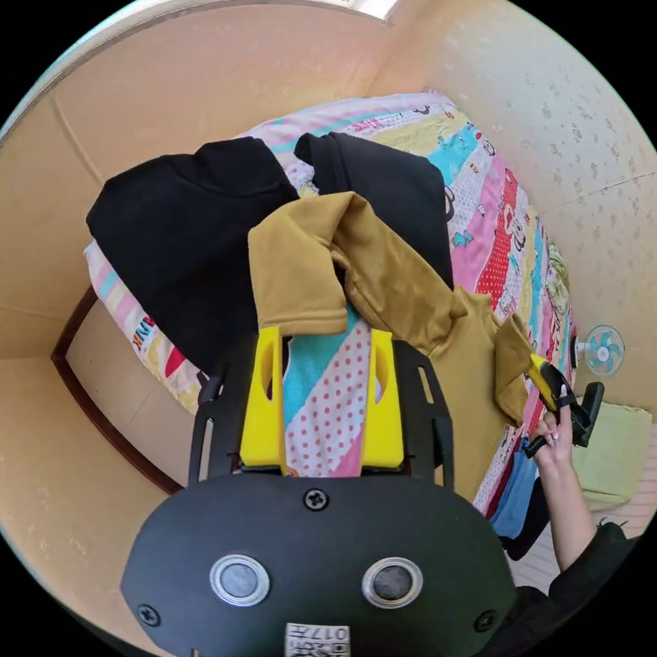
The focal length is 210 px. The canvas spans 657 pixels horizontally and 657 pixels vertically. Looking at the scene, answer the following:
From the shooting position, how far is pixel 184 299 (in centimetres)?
20.1

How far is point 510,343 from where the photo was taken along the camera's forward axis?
0.36 m

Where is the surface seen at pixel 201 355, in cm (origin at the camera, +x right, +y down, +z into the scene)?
(-14.3, 3.0, 21.3)

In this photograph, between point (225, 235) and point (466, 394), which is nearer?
point (225, 235)

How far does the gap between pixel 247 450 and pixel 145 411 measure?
100.1 centimetres

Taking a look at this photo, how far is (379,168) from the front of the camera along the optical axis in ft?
1.01

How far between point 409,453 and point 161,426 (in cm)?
102.3

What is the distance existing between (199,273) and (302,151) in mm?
284

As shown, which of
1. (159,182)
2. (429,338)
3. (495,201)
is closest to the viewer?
(159,182)

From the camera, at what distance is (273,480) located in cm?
4.8

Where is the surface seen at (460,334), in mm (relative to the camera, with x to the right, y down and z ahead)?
(263, 11, 377)

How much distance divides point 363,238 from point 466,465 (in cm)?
52.8

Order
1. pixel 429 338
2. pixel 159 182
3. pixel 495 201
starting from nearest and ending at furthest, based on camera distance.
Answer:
1. pixel 159 182
2. pixel 429 338
3. pixel 495 201

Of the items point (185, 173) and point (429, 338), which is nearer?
point (185, 173)

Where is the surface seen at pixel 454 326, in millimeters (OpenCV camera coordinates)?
(243, -4, 370)

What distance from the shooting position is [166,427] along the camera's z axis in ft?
2.23

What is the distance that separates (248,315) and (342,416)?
0.19 metres

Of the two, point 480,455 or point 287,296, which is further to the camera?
point 480,455

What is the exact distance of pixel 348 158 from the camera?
0.29 meters

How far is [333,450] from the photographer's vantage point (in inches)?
11.02

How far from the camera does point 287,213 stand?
0.21 metres

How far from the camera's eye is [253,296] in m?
0.23

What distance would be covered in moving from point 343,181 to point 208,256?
0.23 m
